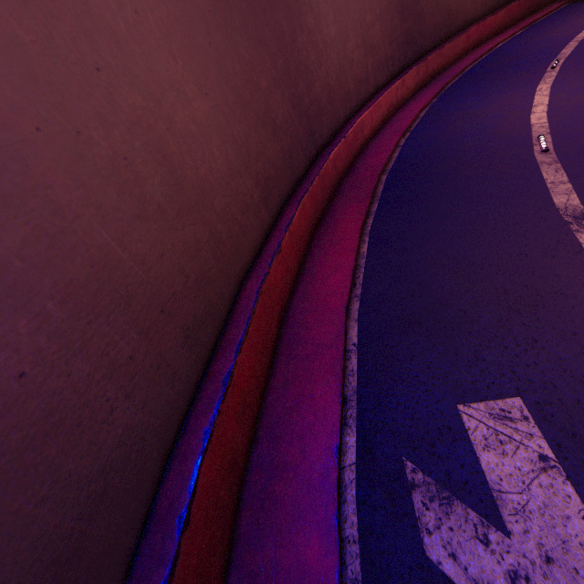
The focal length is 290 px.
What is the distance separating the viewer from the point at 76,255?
3492 mm

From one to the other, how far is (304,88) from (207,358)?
10309 mm

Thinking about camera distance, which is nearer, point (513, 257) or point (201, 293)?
point (201, 293)

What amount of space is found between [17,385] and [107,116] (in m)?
3.66

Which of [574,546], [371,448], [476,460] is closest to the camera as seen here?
[574,546]

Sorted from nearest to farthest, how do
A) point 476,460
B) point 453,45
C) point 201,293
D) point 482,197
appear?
point 476,460 → point 201,293 → point 482,197 → point 453,45

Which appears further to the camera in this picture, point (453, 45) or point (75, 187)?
point (453, 45)

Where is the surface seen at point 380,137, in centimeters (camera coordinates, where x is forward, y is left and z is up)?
(1452, -438, 769)

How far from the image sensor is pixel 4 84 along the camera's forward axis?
305 cm

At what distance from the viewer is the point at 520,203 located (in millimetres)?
7738

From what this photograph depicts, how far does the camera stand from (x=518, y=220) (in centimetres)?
733

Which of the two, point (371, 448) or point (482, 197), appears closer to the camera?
point (371, 448)

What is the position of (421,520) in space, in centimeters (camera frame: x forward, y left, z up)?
(395, -175, -309)

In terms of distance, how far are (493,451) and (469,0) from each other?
2828 centimetres

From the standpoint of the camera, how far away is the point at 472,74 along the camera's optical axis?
17.1m

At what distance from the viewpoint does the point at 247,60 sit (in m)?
7.79

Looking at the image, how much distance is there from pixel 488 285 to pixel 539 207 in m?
3.08

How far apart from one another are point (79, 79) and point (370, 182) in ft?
31.5

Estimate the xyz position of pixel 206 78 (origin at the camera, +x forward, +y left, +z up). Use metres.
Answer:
(6.32, 1.85, 4.63)

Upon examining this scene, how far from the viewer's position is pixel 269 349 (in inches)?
260

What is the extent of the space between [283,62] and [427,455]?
11.3m

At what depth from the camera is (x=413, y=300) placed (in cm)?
667

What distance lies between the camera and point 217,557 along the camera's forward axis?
4059 millimetres
